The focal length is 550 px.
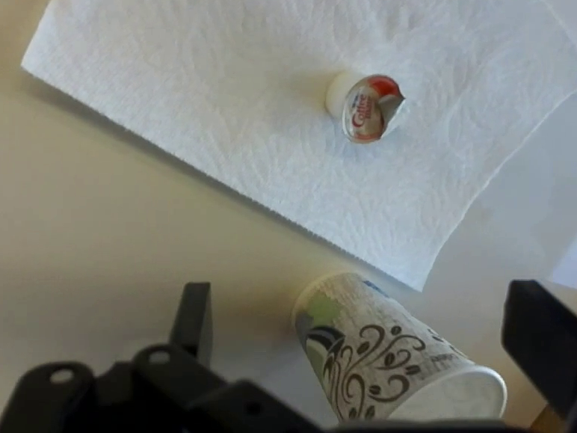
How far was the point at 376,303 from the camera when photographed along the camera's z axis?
32.4 centimetres

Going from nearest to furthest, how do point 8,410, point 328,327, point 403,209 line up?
point 8,410, point 328,327, point 403,209

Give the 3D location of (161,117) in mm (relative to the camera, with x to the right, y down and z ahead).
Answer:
(-58, -45, 251)

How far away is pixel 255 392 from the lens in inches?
3.75

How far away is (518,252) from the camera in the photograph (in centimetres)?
43.4

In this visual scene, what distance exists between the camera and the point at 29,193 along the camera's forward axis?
0.250 meters

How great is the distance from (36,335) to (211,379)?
22.2 centimetres

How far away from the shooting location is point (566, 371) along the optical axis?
0.436 feet

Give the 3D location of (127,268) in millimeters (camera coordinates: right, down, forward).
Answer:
(-87, 28, 291)

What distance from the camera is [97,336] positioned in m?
0.306

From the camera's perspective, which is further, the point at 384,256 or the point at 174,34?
the point at 384,256

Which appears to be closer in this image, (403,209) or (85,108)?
(85,108)

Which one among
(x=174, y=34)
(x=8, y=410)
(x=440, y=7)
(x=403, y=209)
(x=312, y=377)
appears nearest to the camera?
(x=8, y=410)

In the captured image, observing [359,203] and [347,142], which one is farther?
[359,203]

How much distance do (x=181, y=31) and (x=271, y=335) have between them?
8.10 inches

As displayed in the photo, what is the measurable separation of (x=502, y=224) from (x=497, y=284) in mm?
61

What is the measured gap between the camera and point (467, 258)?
1.352 feet

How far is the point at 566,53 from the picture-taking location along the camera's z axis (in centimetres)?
33.2

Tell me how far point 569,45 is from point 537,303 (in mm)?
240

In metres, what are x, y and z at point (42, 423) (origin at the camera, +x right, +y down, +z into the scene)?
(-0.042, 0.035, 0.091)

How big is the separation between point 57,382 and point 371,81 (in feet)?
0.693

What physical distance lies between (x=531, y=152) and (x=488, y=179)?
0.122 feet

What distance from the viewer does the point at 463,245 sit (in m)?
0.402
